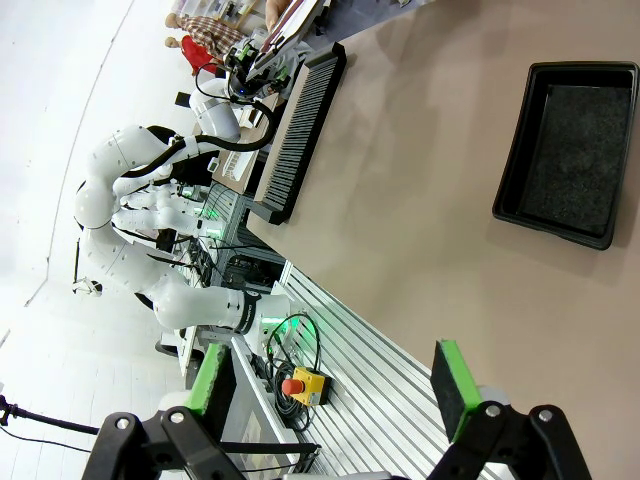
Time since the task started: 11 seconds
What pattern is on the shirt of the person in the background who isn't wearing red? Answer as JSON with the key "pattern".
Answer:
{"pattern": "plaid"}
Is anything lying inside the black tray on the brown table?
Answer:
No, the black tray is empty.
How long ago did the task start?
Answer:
11 seconds ago
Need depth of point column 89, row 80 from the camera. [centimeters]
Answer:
Maybe 384.5 cm.
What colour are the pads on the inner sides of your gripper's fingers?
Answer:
The pads on your gripper's fingers are green.
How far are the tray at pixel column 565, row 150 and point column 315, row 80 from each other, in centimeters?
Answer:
That's roughly 73.8 cm.
